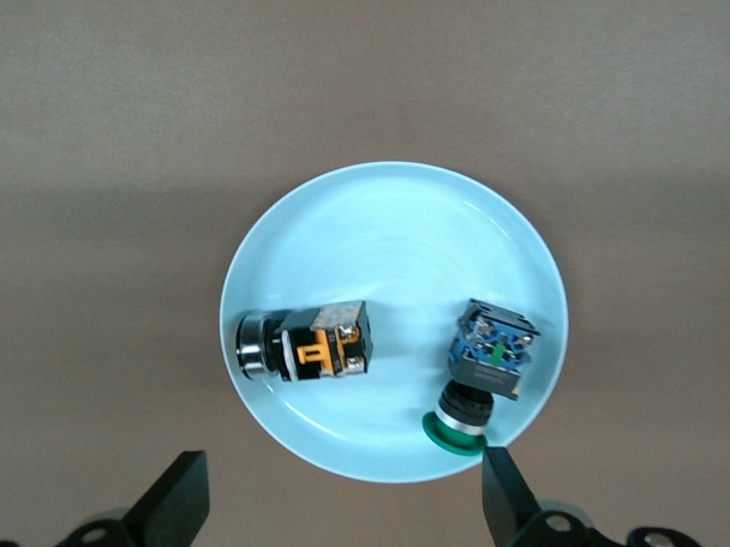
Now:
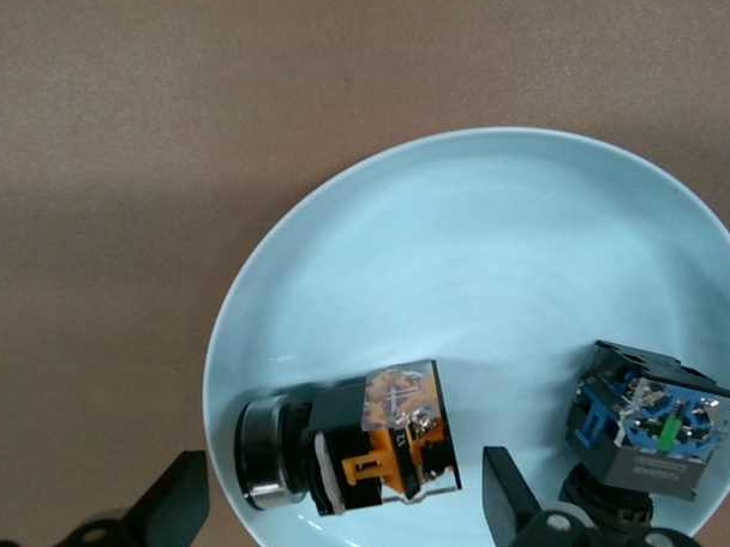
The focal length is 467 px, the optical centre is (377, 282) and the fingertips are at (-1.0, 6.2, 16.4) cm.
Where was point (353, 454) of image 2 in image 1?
[304, 344]
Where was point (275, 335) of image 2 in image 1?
[267, 276]
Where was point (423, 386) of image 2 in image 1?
[352, 313]
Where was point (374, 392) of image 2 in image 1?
[323, 314]
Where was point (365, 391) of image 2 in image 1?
[318, 313]
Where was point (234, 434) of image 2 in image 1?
[236, 334]
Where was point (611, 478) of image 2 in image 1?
[461, 378]
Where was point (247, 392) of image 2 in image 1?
[246, 311]
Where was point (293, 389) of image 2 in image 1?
[275, 311]
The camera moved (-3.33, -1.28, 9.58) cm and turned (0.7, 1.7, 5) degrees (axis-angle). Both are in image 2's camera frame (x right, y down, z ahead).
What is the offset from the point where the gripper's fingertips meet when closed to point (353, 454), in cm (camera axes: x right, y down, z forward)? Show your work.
Same point in image 1: (304, 344)
Lens distortion: small
With the camera's turn undone = (304, 344) rotated by (-0.7, -1.7, -5) degrees = (296, 357)
Shift in y = 357 − 454 = -97 px
Pixels from centre = 357 − 282 = 75 px
Depth = (focal length × move down − pixels from centre × move ahead) / shift = (467 × (-1.28) − 75 × 9.58) / (-97) = (-597.76 − 718.5) / (-97) = -1316.26 / (-97) = 13.6 cm
Right of the camera = (x − centre x) × depth / focal length = (353 − 377) × 13.6 / 467 = -0.7 cm
Down from the camera = (y − centre y) × depth / focal length = (454 − 282) × 13.6 / 467 = 5.0 cm
Offset = (right, down, depth) − fingertips = (-0.7, 5.0, 13.6) − (-1.0, 6.2, 16.4) = (0.3, -1.2, -2.8) cm
If I closed now, would that point be between the fingertips? maybe
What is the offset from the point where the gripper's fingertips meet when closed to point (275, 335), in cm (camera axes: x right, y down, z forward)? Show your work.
Same point in image 1: (267, 276)
Lens distortion: small
With the camera's turn undone = (267, 276) rotated by (-0.7, -1.7, -5) degrees = (252, 292)
Shift in y = 292 − 335 = -43 px
Pixels from centre = 292 − 282 = 10 px
Depth = (focal length × move down − pixels from centre × move ahead) / shift = (467 × (-1.28) − 10 × 9.58) / (-43) = (-597.76 − 95.8) / (-43) = -693.56 / (-43) = 16.1 cm
Right of the camera = (x − centre x) × depth / focal length = (275 − 377) × 16.1 / 467 = -3.5 cm
Down from the camera = (y − centre y) × depth / focal length = (335 − 282) × 16.1 / 467 = 1.8 cm
Offset = (right, down, depth) − fingertips = (-3.5, 1.8, 16.1) − (-1.0, 6.2, 16.4) = (-2.5, -4.4, -0.3) cm
If I closed now, would that point be between the fingertips? no
